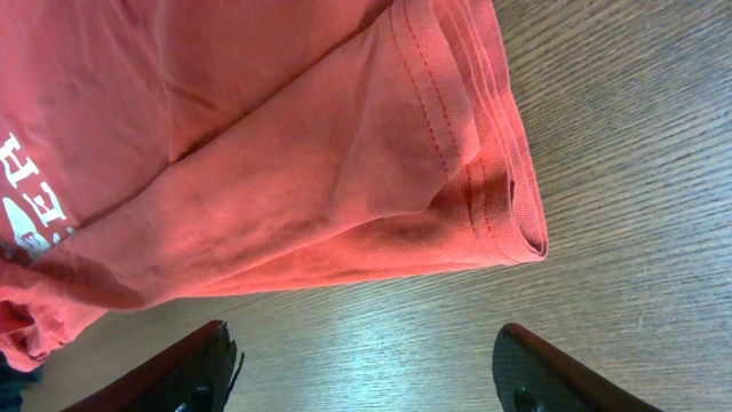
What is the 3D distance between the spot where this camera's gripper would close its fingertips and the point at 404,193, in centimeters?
6.0

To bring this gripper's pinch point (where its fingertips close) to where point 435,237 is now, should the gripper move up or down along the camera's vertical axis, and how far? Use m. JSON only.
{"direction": "up", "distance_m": 0.022}

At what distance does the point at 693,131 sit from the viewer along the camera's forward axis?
0.360ft

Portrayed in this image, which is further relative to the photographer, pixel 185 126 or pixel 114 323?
pixel 114 323

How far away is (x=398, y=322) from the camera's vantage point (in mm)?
189

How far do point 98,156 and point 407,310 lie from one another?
9.02 inches

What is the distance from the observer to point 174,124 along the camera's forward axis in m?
0.200

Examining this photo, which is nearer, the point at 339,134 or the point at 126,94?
the point at 339,134

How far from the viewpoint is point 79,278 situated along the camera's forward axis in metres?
0.302

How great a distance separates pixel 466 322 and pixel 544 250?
0.179 ft

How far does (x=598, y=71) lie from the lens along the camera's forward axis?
114 millimetres

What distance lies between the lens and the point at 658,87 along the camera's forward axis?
109mm

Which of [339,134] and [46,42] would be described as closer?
[339,134]

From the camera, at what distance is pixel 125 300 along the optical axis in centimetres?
28.3

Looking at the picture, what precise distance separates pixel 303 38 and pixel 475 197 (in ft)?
0.307

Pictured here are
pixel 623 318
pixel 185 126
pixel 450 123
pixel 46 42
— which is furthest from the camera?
pixel 46 42

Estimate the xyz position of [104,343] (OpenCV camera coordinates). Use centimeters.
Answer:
(-26.4, 14.2, 37.6)

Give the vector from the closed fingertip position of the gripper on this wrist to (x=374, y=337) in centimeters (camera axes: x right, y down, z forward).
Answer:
(0.7, 3.7, 10.6)

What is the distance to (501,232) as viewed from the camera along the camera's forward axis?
0.128 metres

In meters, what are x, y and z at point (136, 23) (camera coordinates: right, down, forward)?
(-0.116, -0.093, 0.189)

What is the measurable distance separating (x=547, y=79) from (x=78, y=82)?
26.4cm

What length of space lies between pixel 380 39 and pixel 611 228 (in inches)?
4.06

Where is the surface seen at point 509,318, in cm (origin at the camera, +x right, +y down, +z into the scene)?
(6.4, 5.0, 16.1)

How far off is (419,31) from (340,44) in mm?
44

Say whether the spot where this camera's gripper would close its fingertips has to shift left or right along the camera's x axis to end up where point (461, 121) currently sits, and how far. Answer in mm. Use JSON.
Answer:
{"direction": "right", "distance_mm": 31}

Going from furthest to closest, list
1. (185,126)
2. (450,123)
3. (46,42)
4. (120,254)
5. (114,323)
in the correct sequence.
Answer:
(114,323)
(120,254)
(46,42)
(185,126)
(450,123)

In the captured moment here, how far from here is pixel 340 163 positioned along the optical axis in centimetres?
15.9
